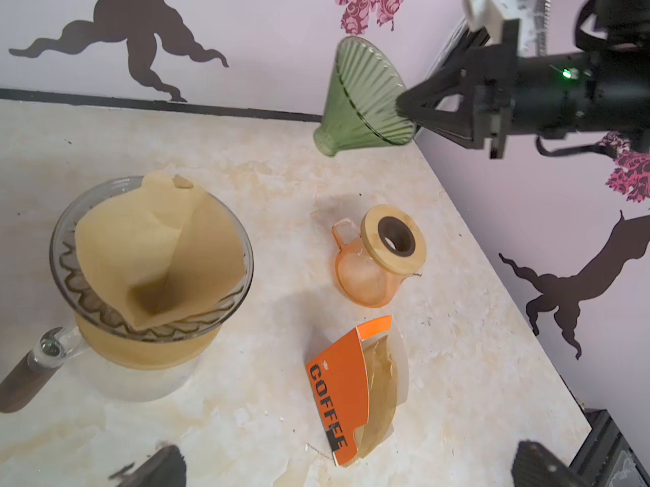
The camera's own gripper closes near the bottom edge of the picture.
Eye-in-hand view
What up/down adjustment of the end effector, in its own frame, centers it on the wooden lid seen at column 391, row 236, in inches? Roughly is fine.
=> In the gripper frame, the vertical correction needed to align with the wooden lid seen at column 391, row 236 is 3 in down.
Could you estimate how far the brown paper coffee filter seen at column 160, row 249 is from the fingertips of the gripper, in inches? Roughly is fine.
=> The gap from the gripper tips to the brown paper coffee filter seen at column 160, row 249 is around 8 in.
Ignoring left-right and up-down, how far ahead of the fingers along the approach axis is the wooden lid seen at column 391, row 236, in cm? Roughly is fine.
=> The wooden lid seen at column 391, row 236 lies ahead of the gripper tips, along the gripper axis, by 39 cm.
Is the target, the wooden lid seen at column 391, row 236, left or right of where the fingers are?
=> Compared with the jaws, the wooden lid seen at column 391, row 236 is off to the right.
